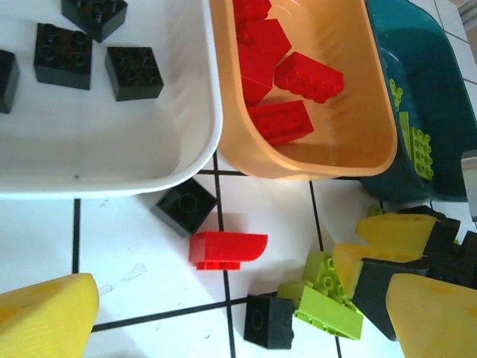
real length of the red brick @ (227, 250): 0.051 metres.
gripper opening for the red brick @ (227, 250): 0.026 metres.
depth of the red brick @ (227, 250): 0.192 metres.
